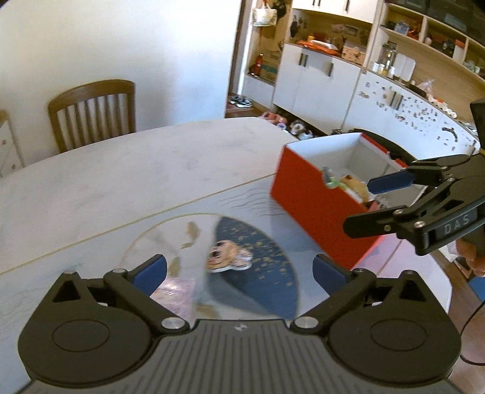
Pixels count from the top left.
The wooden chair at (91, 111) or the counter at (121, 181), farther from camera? The wooden chair.
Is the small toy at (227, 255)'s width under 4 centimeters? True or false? False.
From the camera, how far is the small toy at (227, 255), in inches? About 11.1 inches.
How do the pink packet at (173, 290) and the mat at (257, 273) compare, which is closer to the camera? The pink packet.
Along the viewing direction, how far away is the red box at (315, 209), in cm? About 33.7 centimeters.
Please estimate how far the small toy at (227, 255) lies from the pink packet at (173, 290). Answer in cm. About 8.6 centimeters.
